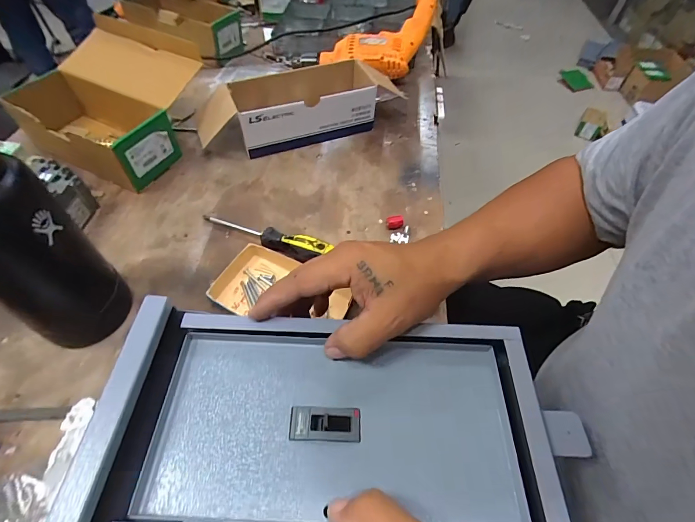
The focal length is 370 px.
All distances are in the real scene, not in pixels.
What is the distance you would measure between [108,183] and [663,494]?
67.7 centimetres

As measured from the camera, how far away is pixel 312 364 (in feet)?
0.977

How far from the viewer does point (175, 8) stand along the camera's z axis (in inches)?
30.53

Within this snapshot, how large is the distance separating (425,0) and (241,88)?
44.3 centimetres

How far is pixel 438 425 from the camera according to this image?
27.5 centimetres

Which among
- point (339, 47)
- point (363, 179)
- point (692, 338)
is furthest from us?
point (339, 47)

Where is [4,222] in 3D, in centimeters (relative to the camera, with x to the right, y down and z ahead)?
(-27.0, -3.0, 28.1)

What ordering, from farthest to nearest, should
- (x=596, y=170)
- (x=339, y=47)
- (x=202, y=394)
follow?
(x=339, y=47) > (x=596, y=170) > (x=202, y=394)

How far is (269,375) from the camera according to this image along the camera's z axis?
0.964 feet

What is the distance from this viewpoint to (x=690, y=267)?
217mm

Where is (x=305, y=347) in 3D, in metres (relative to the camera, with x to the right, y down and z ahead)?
(-0.036, 0.071, 0.306)

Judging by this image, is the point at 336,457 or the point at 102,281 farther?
the point at 102,281

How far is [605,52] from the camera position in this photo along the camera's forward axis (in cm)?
217.5

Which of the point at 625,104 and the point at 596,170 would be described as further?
the point at 625,104

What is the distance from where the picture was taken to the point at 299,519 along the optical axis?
9.40 inches

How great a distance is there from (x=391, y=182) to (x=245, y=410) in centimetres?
38.7

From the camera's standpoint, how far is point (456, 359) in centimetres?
30.1

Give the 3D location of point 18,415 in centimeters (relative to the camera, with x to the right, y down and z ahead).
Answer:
(-31.4, 14.6, 34.8)

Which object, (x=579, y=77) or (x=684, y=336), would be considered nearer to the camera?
(x=684, y=336)

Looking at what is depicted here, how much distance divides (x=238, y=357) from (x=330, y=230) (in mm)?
238

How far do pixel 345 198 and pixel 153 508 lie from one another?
40.1 centimetres

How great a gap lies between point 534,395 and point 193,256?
0.401 meters

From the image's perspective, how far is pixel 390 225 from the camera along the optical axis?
1.617 feet
